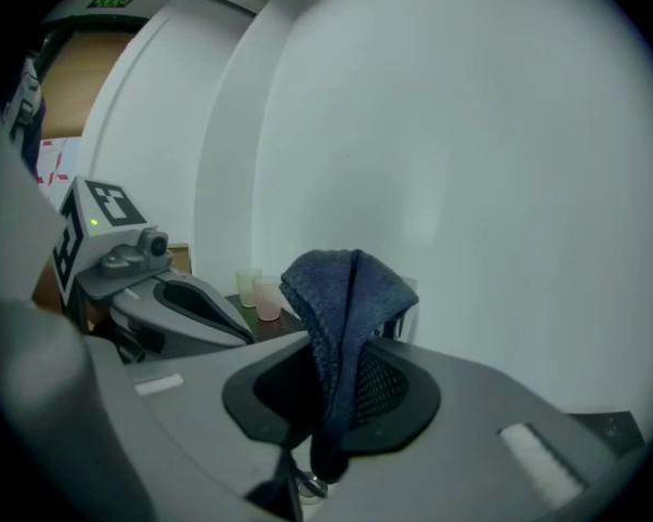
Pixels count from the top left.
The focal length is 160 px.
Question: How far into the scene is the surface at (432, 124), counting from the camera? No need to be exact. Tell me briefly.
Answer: I'd estimate 17 cm.

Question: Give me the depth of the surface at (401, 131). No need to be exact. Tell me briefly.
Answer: 20 cm from the camera.

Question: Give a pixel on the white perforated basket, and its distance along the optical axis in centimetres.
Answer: I can't spot any white perforated basket.

